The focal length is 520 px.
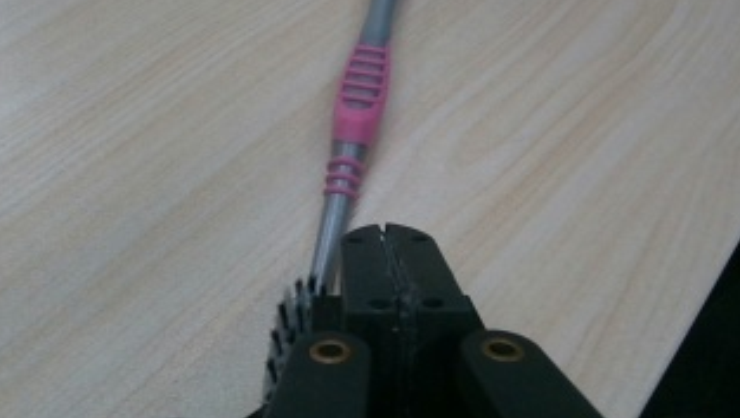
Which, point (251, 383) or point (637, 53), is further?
point (637, 53)

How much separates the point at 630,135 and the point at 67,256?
0.491 ft

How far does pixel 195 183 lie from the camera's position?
0.420 feet

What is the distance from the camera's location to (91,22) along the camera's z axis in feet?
0.509

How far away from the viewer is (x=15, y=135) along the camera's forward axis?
5.15 inches

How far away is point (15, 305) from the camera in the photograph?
10.7 cm

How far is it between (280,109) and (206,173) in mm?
28

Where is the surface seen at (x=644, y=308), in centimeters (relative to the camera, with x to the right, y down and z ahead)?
(6.3, 2.3, 12.1)

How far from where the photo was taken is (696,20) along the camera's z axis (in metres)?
0.176

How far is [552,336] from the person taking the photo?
0.115m

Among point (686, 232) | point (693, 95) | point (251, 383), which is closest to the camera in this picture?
point (251, 383)

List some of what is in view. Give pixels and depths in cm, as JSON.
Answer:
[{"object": "toothbrush", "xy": [362, 100], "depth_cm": 13.6}]

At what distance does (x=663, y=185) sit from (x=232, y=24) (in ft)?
0.432

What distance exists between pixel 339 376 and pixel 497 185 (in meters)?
0.085

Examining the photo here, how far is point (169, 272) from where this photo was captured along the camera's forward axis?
11.5 centimetres

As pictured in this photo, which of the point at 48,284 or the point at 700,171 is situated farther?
the point at 700,171

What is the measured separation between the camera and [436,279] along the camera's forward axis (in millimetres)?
83

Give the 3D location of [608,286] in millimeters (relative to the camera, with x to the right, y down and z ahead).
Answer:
(56, 18, 123)
